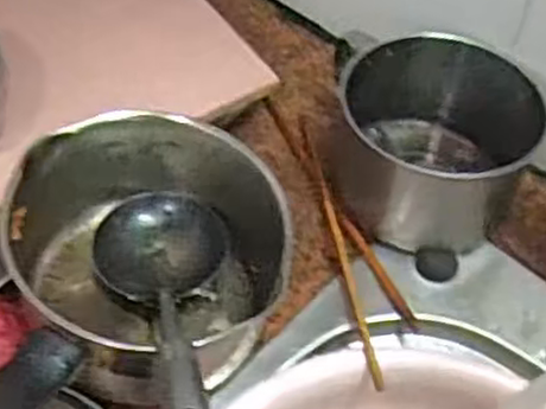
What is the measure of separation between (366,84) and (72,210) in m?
0.24

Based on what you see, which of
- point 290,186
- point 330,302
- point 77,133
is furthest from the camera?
point 290,186

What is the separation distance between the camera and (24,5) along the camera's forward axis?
2.220 feet

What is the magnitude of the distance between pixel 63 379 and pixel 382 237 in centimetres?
25.8

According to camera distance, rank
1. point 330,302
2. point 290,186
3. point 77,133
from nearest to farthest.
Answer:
point 77,133 → point 330,302 → point 290,186

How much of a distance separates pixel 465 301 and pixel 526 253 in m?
0.07

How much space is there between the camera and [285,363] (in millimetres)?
553

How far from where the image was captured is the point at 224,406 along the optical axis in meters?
0.52

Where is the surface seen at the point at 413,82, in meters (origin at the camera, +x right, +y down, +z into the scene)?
(0.105, -0.091, 0.630)

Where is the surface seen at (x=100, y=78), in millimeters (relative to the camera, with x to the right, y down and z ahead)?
(-132, -96, 638)

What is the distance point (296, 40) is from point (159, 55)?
15.3cm

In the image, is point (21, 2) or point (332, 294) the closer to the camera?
point (332, 294)

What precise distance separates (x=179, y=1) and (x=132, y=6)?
39mm

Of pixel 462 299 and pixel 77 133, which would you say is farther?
pixel 462 299

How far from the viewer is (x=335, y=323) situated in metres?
0.57

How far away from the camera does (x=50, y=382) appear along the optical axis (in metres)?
0.44

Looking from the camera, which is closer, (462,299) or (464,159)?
(462,299)

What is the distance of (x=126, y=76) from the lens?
643 mm

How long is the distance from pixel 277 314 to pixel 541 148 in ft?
0.88

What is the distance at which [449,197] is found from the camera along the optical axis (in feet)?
1.97

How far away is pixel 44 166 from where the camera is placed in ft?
1.72

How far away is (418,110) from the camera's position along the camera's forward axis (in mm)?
636

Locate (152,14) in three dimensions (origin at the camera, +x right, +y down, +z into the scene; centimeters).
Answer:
(-9.9, -15.5, 68.4)
